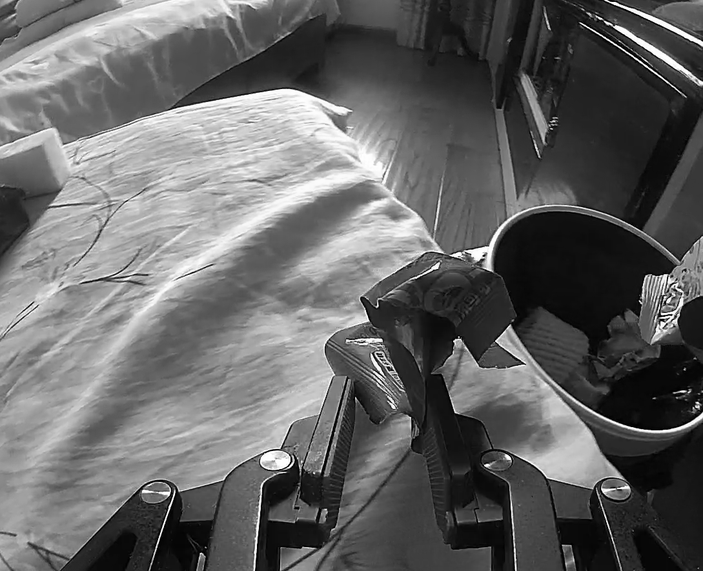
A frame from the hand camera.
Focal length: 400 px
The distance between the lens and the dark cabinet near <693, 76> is 19.8 centimeters.
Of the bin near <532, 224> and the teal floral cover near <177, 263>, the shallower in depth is the teal floral cover.
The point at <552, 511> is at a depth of 5.9 centimeters.
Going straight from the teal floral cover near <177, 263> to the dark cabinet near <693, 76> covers 40.5 centimeters.
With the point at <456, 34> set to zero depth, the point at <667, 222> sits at -173.4 centimeters.
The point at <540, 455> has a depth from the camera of 14.0 centimeters.
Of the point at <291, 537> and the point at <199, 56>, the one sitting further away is the point at <199, 56>.
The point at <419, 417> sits 10.1 centimeters from the camera.
